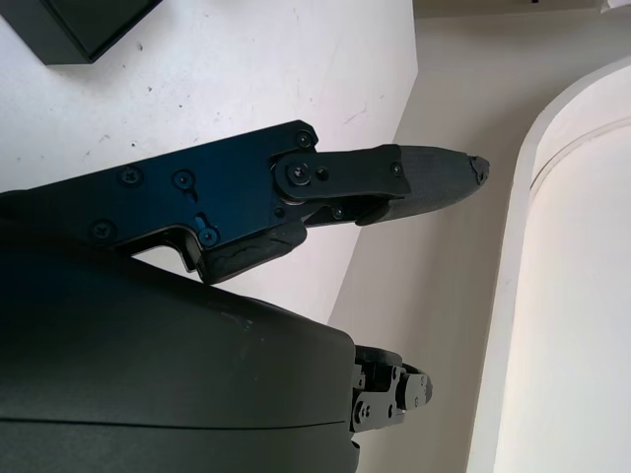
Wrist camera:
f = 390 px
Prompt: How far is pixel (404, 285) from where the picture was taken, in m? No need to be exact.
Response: 0.83 metres

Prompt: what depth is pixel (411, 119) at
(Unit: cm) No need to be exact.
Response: 107 centimetres

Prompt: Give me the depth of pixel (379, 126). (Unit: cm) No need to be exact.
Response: 76 centimetres

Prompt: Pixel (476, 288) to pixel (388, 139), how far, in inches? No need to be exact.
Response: 14 inches

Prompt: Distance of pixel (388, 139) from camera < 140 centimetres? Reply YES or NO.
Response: YES

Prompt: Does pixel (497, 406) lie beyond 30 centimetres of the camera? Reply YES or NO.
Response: YES

